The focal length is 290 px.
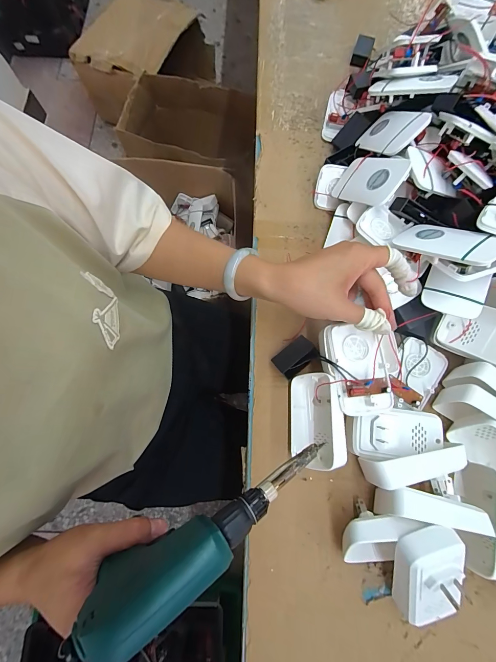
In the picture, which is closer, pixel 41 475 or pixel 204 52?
pixel 41 475

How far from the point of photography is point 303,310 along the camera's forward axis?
28.1 cm

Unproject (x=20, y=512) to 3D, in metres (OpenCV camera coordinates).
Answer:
(-0.175, 0.139, 0.227)

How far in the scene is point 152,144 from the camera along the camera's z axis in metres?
0.896

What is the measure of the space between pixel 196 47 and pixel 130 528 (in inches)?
71.38

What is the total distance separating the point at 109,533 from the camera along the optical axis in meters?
0.225

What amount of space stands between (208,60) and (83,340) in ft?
5.574

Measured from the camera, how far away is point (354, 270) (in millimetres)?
275

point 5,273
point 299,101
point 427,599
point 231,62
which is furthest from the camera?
point 231,62

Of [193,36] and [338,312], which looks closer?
[338,312]

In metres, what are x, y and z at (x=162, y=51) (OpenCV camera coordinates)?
(-0.323, -1.059, 1.118)

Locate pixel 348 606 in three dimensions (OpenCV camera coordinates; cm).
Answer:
(10.2, 27.7, 29.7)

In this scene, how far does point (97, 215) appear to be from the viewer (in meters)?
0.272

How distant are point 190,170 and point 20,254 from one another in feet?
2.751

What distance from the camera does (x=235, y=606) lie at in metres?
0.825

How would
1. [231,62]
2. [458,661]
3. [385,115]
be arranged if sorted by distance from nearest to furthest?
[458,661] → [385,115] → [231,62]

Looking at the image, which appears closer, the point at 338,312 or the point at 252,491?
the point at 252,491

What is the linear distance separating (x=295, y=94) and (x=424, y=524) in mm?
599

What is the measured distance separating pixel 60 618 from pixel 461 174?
519 millimetres

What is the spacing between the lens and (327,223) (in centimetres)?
41.3

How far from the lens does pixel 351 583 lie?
30.2cm

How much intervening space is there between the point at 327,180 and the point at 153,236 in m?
0.252

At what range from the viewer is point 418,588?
0.255 meters
